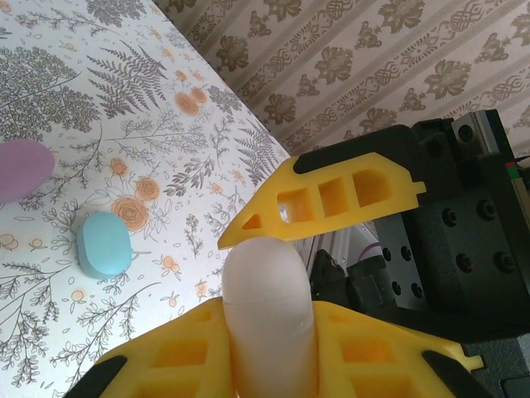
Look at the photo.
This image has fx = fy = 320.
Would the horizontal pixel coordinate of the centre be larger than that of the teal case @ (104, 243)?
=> Yes
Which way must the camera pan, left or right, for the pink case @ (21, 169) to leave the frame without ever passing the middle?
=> Right
